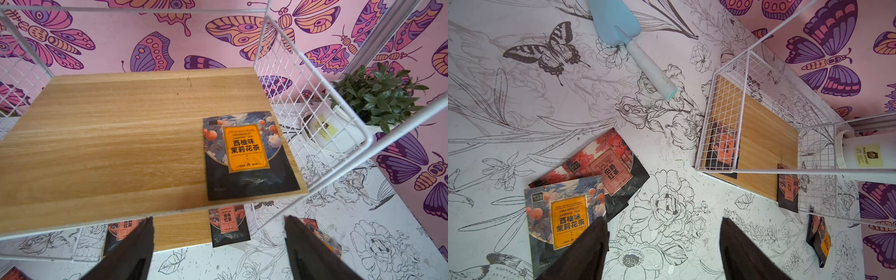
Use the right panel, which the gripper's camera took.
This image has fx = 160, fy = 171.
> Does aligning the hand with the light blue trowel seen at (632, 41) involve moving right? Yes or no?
no
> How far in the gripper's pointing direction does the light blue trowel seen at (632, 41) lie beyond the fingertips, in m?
0.220 meters
